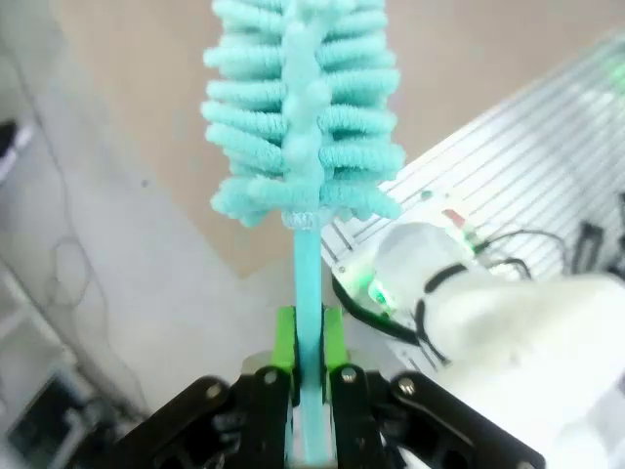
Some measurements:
In this photo, of point (75,209) and point (567,211), the one closer to the camera is point (567,211).
The distance between the camera and the teal duster located at (304,117) comes out to 9.8 centimetres.
Relative to the camera, point (88,306) sits at a depth of 124.9 centimetres.
Point (484,191) appears at a camera distance of 55.0 centimetres.
The camera is separated from point (247,22) by 9.8 centimetres.
